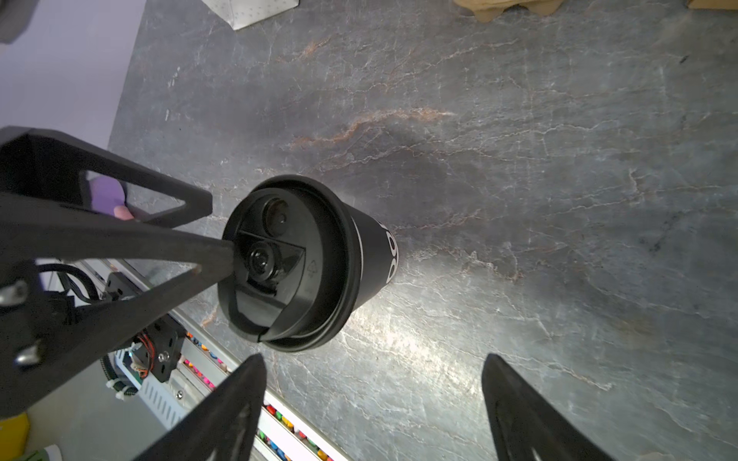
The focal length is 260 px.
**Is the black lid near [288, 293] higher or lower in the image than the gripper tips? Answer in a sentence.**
In the image, the black lid near [288, 293] appears higher than the gripper tips.

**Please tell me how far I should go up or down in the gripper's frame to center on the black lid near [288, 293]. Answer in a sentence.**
Moving 0.3 inches up aligns it.

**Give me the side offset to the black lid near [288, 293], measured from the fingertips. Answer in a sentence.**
That's 1.4 inches left.

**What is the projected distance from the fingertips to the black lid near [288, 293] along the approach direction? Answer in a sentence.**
I'd say 1.2 inches.

